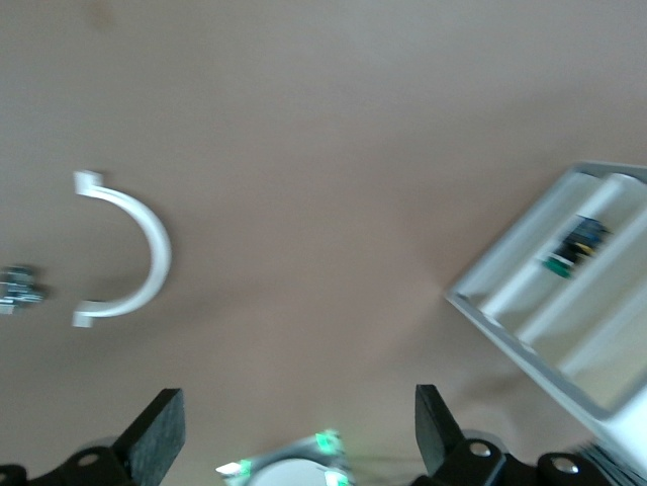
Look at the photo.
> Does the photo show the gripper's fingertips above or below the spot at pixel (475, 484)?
The gripper's fingertips appear above the spot at pixel (475, 484) in the photo.
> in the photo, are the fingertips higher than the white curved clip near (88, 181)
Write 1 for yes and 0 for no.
0.
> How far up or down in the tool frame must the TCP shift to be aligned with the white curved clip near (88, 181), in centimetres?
Go 11.2 centimetres up.
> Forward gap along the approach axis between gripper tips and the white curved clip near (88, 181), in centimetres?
28.9 centimetres along the approach axis.
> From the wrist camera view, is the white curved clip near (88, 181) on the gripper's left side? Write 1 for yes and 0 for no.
1
